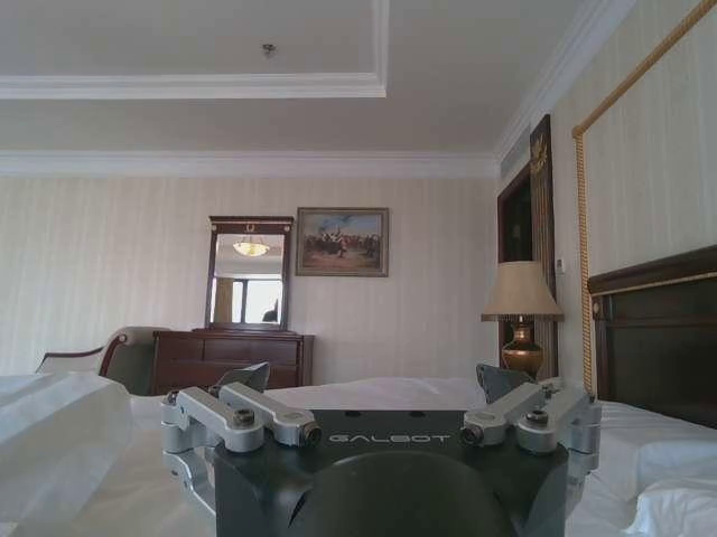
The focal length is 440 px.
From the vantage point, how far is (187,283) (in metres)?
3.75

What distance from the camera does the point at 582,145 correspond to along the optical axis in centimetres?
216.1

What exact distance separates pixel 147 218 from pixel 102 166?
66.5 centimetres

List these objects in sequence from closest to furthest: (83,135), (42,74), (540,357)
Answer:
(540,357) < (42,74) < (83,135)

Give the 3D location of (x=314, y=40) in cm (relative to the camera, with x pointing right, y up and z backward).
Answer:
(-23.3, 134.0, -252.7)

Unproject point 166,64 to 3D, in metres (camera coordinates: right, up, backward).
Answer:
(-1.200, 1.326, -2.777)

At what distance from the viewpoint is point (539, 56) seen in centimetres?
245.0

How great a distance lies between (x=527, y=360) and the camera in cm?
224.2

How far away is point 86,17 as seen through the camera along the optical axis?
7.751 ft

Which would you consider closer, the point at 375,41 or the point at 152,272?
the point at 375,41

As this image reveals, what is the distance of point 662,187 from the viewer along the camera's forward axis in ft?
4.99

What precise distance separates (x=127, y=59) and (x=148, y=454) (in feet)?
9.59

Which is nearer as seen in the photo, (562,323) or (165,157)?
(562,323)

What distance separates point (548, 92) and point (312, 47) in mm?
1433

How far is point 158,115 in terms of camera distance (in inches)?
127.34

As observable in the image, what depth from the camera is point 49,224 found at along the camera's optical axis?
3.88m

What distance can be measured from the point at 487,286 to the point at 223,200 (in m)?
2.38

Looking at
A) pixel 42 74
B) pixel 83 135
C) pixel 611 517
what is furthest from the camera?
pixel 83 135

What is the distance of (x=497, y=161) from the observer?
12.220ft

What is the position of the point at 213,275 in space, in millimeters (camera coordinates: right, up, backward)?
(-1190, -34, -3702)

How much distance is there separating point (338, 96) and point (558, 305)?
1893 mm

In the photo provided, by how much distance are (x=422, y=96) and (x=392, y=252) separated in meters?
1.29

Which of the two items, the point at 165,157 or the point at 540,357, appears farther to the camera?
the point at 165,157
